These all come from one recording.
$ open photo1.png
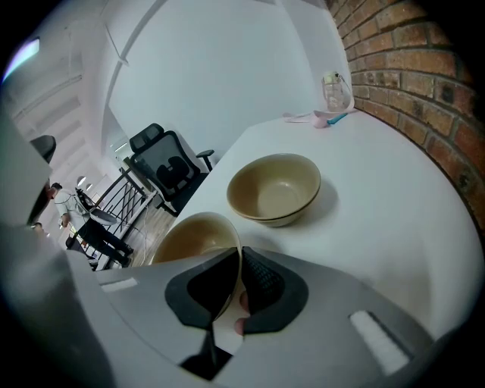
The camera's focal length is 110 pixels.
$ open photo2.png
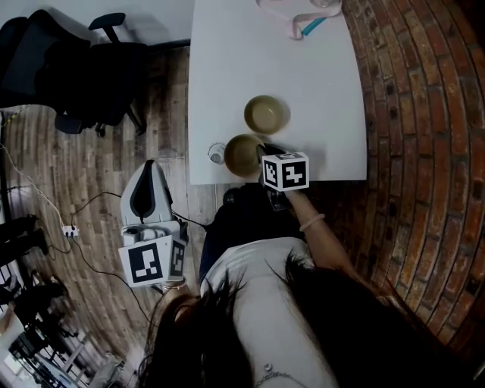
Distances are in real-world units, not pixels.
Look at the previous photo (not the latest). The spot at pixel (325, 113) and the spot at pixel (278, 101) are three hundred ninety millimetres apart.
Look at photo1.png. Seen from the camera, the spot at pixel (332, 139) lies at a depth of two hundred twenty-eight millimetres.
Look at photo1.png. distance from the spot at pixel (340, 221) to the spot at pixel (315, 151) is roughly one hundred seventy-five millimetres
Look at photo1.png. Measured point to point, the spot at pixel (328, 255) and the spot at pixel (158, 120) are one thousand five hundred sixty-two millimetres apart.
